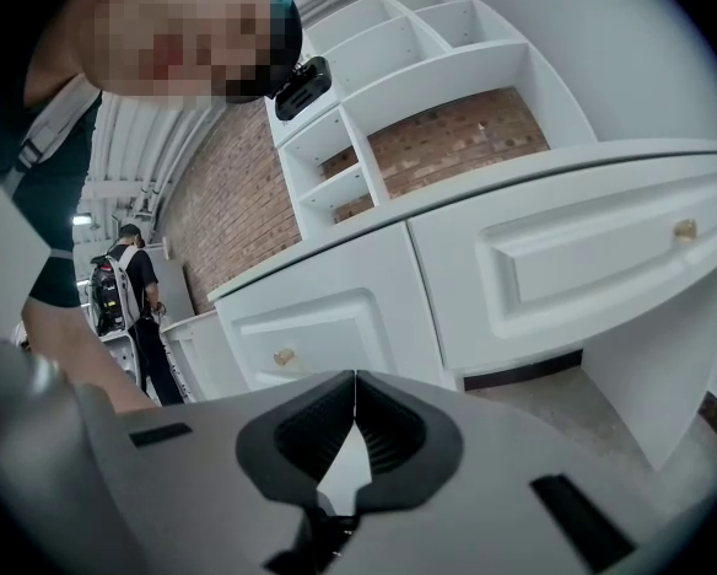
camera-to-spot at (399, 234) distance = 15 cm
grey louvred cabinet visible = False
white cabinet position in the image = (332, 316)
